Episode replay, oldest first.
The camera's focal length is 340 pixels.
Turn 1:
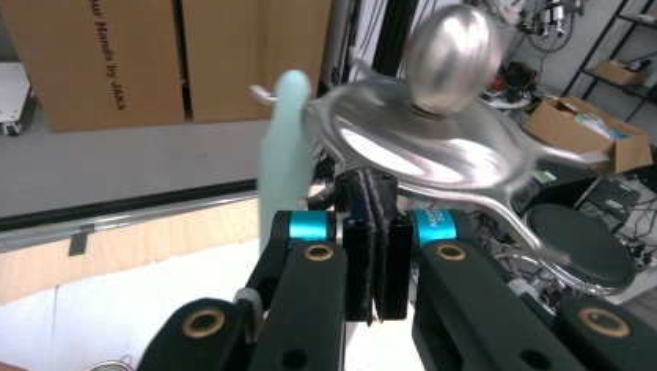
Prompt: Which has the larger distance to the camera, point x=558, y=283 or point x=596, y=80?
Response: Point x=596, y=80.

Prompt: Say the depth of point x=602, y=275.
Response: About 0.92 m.

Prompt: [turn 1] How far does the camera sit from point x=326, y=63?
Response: About 2.11 m.

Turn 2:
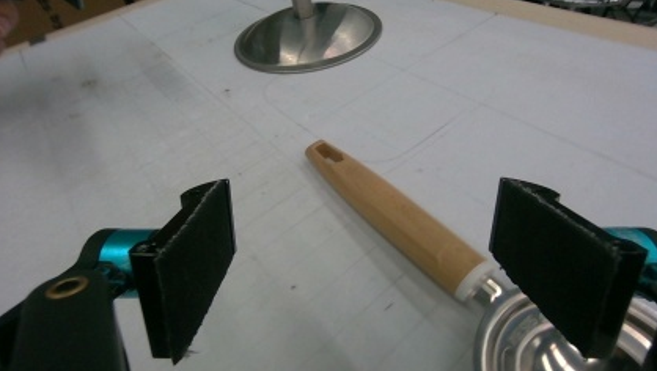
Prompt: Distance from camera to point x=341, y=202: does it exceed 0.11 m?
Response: Yep.

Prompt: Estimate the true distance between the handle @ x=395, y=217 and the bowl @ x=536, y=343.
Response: About 0.07 m.

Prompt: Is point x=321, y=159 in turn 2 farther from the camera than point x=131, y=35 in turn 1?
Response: Nope.

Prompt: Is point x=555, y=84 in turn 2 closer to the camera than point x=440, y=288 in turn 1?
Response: Nope.

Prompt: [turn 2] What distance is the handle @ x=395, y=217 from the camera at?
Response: About 0.16 m.

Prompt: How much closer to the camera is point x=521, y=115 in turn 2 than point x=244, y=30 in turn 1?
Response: 1.44 m.

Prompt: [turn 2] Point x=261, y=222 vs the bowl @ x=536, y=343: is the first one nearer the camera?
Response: Nope.

